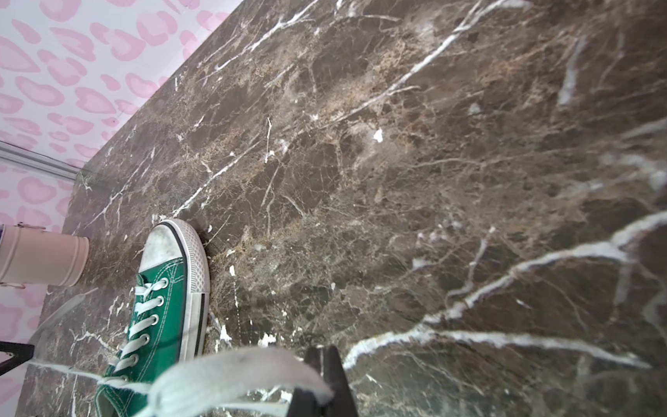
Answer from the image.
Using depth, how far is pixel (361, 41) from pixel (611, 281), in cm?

24.6

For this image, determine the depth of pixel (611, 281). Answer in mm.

130

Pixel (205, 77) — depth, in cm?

41.6

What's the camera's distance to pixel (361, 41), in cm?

25.6

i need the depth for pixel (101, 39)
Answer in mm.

463

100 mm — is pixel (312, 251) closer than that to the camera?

nope

